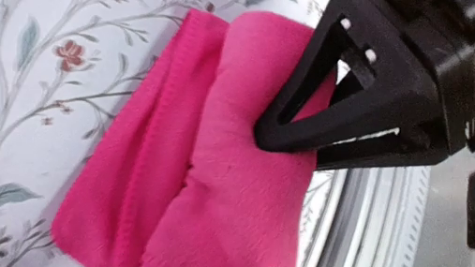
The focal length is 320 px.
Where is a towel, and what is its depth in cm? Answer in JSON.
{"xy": [178, 204], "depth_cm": 12.7}
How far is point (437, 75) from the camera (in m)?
0.07
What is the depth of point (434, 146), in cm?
10.4
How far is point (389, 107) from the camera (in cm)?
8.8
